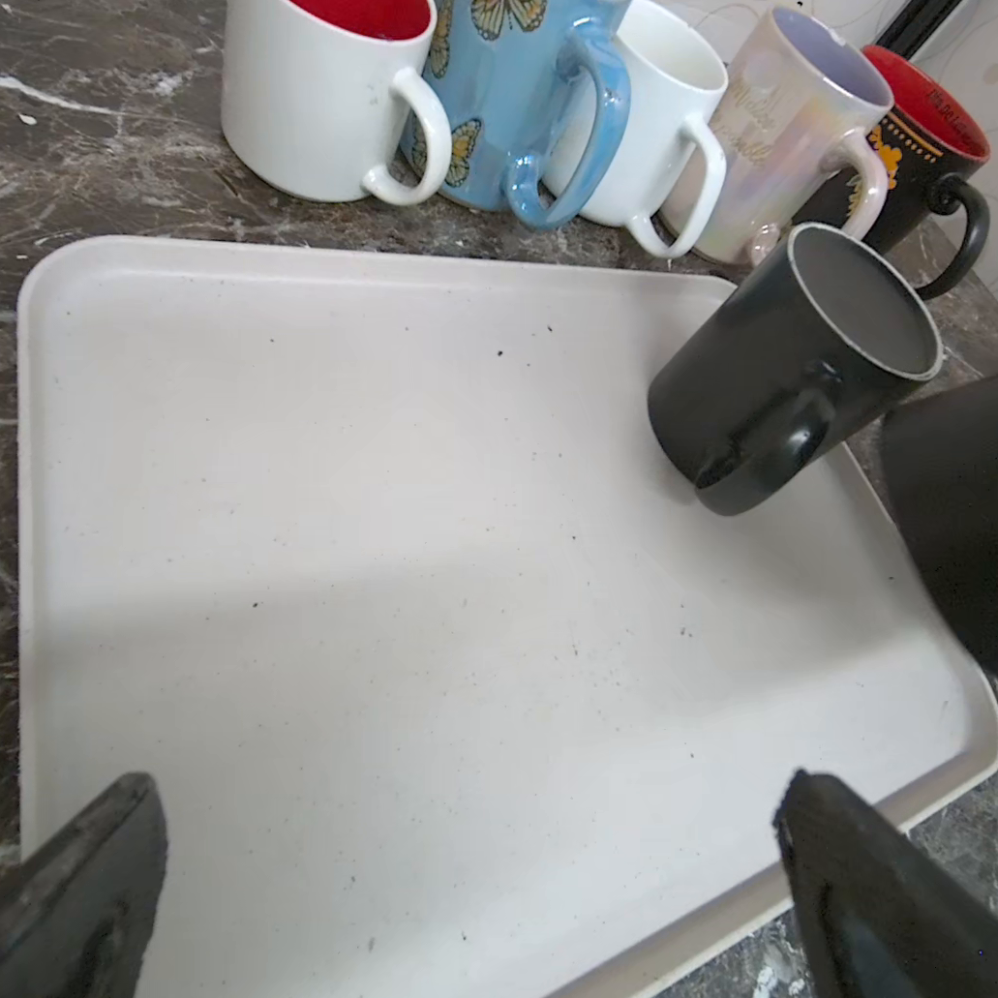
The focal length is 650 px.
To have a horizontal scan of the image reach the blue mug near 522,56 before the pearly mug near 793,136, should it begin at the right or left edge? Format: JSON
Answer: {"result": "left"}
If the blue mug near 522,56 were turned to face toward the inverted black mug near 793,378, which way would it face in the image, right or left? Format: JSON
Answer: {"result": "right"}
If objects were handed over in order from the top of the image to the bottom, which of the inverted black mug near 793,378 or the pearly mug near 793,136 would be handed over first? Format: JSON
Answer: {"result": "the pearly mug"}
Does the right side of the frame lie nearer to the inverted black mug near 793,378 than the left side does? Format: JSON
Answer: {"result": "yes"}
